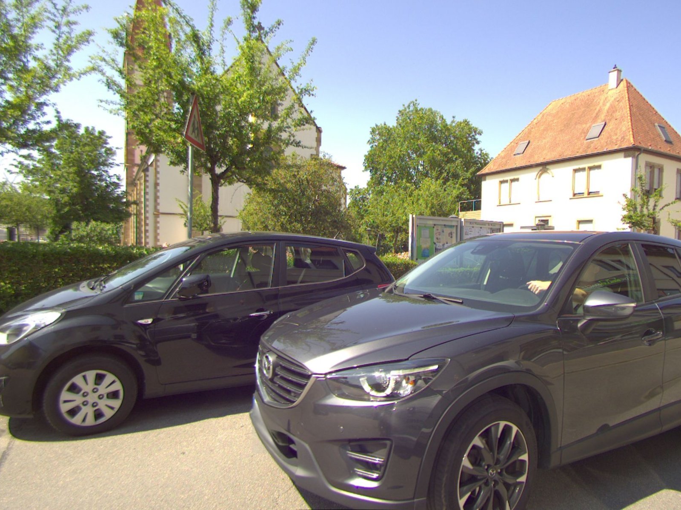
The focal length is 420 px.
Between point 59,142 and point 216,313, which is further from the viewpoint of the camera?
point 59,142

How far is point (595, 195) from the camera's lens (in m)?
27.5

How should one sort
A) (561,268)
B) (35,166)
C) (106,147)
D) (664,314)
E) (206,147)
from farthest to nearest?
1. (106,147)
2. (35,166)
3. (206,147)
4. (561,268)
5. (664,314)

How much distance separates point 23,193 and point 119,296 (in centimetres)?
3171

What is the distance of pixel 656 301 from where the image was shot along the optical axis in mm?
2974

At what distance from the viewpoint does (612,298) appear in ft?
8.38

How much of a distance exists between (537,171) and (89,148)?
37404mm

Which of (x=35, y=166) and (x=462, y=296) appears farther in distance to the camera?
(x=35, y=166)

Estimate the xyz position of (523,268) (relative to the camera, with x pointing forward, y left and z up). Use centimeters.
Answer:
(412, -181, -13)

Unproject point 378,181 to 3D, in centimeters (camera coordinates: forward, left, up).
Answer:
(5536, -506, 936)

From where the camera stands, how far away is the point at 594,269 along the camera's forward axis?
2.86 metres

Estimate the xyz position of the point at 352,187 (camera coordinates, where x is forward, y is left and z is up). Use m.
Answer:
(59.18, -1.65, 9.22)

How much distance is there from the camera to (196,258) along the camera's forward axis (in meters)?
3.75

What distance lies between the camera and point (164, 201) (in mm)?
34483

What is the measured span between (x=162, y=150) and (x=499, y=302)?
6.54m

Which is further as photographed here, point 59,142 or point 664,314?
point 59,142

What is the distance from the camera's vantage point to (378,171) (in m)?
57.0

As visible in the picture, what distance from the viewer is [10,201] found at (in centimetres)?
2399

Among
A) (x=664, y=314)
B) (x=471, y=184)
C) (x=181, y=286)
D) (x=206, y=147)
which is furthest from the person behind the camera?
(x=471, y=184)

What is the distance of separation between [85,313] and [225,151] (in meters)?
4.93

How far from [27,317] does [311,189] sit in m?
13.8

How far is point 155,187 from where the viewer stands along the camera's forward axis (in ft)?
112

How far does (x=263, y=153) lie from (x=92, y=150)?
3426cm
